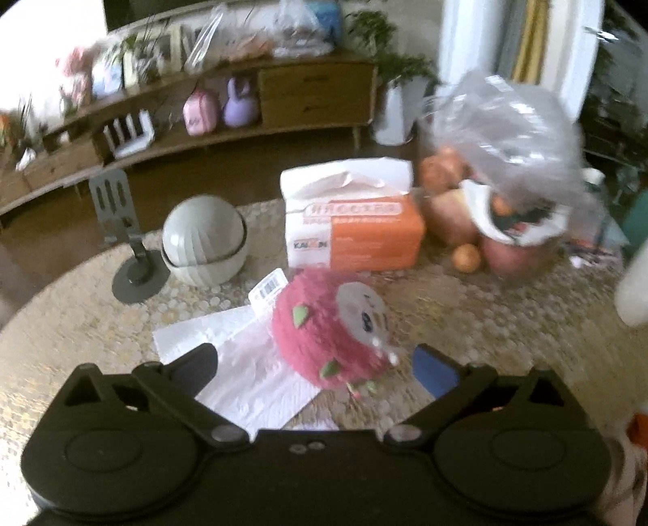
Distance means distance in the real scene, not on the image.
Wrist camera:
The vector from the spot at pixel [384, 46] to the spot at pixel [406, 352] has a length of 147.7 centimetres.
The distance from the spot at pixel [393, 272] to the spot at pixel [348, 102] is 118.3 centimetres.
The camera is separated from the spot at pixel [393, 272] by 30.8 centimetres.
